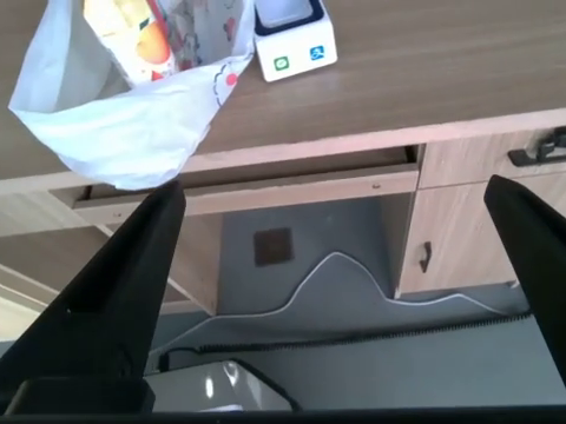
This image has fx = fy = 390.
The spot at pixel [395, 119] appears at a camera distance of 40 cm.
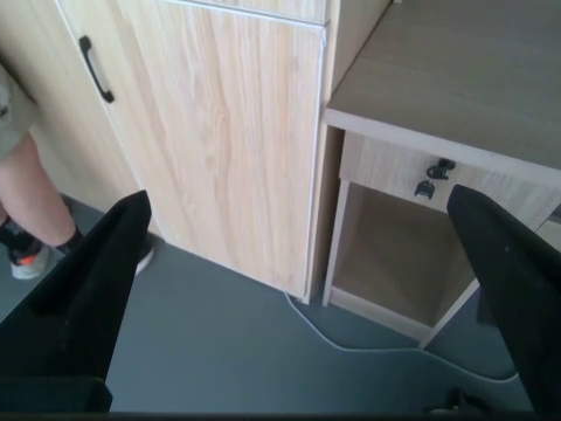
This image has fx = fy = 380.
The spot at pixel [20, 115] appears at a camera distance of 72 cm.
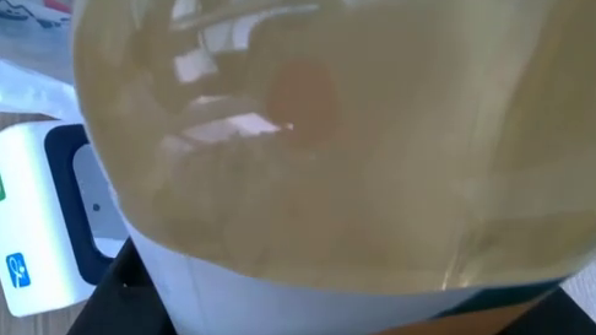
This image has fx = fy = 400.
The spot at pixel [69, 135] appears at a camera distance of 21 cm.
